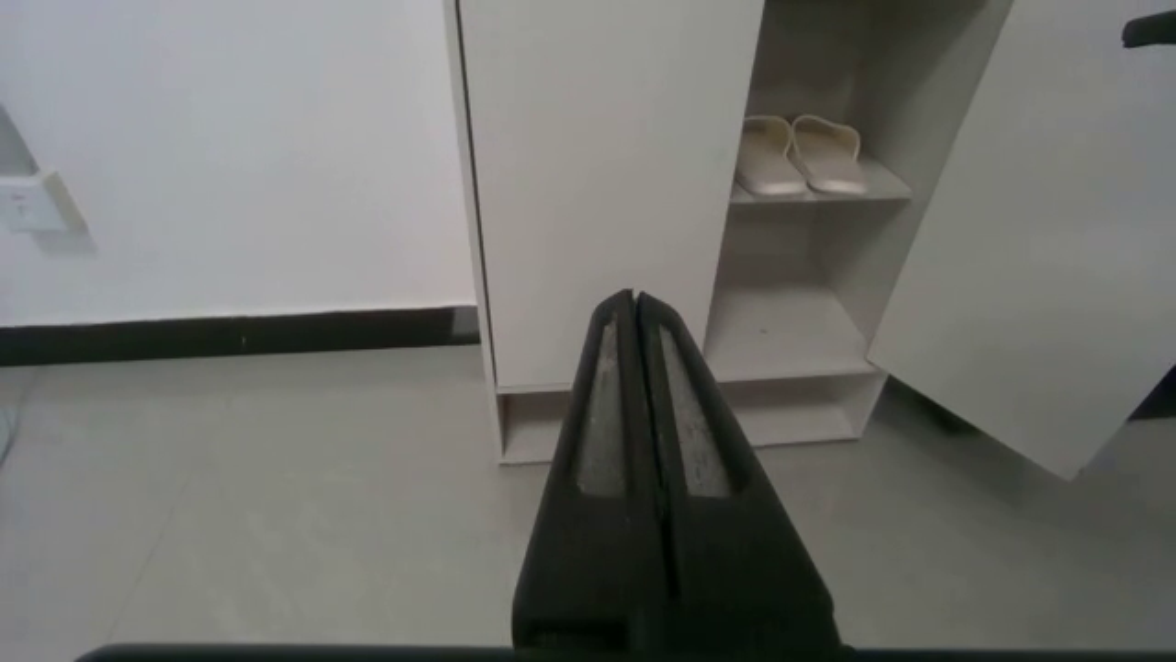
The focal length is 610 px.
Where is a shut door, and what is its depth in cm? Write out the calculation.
Position in the image: (607, 166)
Edges: (478, 196), (728, 196)
Apparent size = 728 - 478 = 250 px
Physical size ≈ 22.0 cm
Distance from the camera = focal length * physical size / apparent size = 610 * 22.0 / 250 = 53.7 cm
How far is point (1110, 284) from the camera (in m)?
0.497
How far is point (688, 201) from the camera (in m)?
0.539
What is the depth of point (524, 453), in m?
0.750
